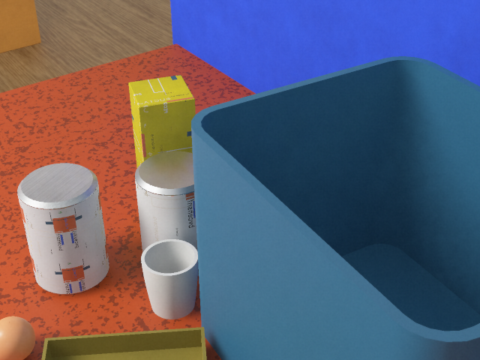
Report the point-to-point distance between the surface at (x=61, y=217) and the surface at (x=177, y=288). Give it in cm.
approx. 12 cm
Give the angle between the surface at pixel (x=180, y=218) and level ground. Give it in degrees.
approx. 90 deg
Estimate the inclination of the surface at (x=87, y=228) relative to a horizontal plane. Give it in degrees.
approx. 90 deg
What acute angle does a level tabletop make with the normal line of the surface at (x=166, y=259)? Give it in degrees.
approx. 4 deg
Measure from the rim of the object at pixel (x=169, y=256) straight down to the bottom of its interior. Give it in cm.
approx. 5 cm
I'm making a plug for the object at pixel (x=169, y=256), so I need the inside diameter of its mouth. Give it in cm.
approx. 5 cm
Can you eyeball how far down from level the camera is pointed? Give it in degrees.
approx. 34 deg
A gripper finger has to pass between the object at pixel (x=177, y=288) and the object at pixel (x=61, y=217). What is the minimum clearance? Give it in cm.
approx. 5 cm
